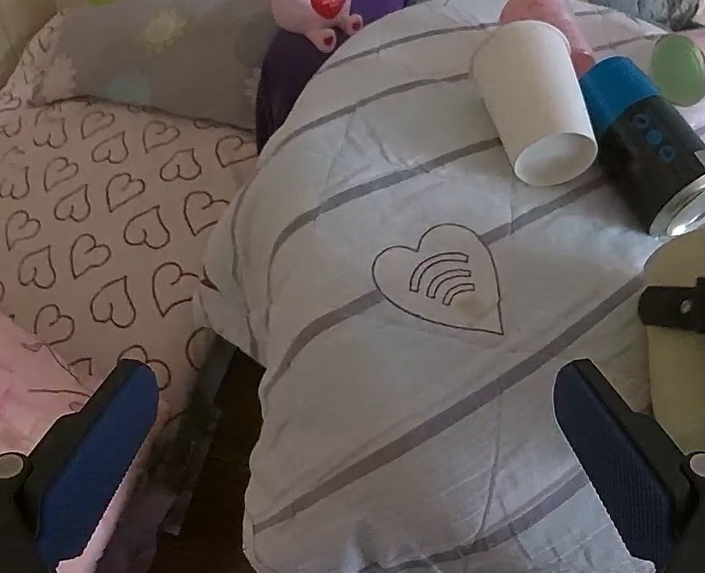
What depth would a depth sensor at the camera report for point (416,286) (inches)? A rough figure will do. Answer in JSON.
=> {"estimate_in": 9}
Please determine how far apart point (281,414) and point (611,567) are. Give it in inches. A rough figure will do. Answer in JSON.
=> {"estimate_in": 7}
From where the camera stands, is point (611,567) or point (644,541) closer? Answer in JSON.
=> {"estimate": "point (644,541)"}
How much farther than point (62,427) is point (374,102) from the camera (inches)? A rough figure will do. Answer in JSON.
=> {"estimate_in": 9}
